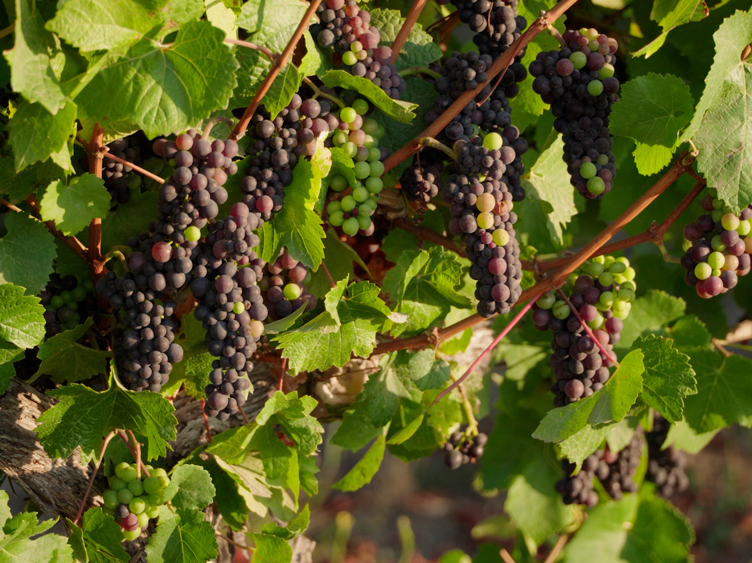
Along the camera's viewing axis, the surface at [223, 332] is 0.523 meters out.
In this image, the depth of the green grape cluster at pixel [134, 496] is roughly 0.587 meters.
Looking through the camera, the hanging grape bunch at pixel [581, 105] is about 0.586 meters away.
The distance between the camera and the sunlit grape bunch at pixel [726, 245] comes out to 0.583 meters.
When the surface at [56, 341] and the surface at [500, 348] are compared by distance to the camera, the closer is the surface at [56, 341].
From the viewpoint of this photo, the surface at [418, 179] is 0.586 meters away.
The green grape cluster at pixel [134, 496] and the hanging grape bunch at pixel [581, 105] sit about 0.401 meters from each other.
